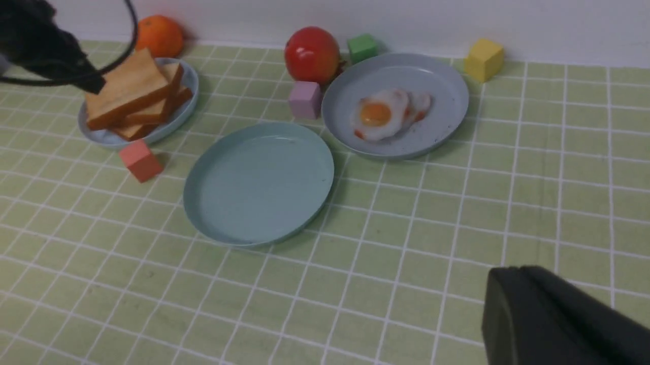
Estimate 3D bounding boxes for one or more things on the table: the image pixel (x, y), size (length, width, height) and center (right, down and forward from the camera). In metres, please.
1. pink cube: [304, 99], [0.035, 0.035, 0.035], [-0.024, -0.109, 0.622] m
2. gray plate: [411, 72], [0.173, 0.172, 0.015], [0.089, -0.104, 0.602] m

